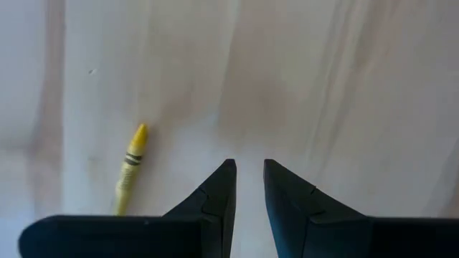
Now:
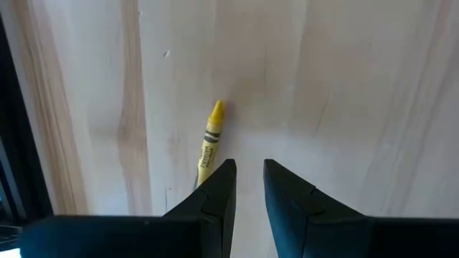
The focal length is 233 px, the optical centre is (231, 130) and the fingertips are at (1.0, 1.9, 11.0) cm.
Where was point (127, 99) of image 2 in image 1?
[43, 113]
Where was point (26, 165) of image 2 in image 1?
out of view
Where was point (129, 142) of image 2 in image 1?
[42, 158]
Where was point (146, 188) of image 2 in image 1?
[57, 208]
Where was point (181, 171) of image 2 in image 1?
[99, 191]
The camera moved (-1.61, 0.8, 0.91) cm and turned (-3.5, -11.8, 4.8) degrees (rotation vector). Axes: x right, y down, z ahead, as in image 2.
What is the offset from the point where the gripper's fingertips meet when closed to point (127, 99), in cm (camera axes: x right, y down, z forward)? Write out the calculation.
Same point in image 1: (43, 113)
Lens distortion: small, but the point shifts too little to triangulate reliably
Depth ≈ 14.4 cm
Right of the camera = (x - centre x) × depth / focal length = (127 - 231) × 14.4 / 233 = -6.4 cm
Down from the camera = (y - centre y) × depth / focal length = (99 - 130) × 14.4 / 233 = -1.9 cm
Offset = (right, down, depth) - fingertips = (-6.4, -1.9, 14.4) - (1.0, 1.9, 11.0) = (-7.4, -3.8, 3.4) cm
Between the fingers? no
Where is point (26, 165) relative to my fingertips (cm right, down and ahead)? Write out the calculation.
Same point in image 1: out of view, so can't triangulate
Depth ≈ 17.5 cm
Right of the camera ≈ -15.6 cm
Down from the camera ≈ 2.7 cm
Offset = (right, down, depth) - fingertips = (-15.6, 2.7, 17.5) - (1.0, 1.9, 11.0) = (-16.6, 0.8, 6.5) cm
Between the fingers? no
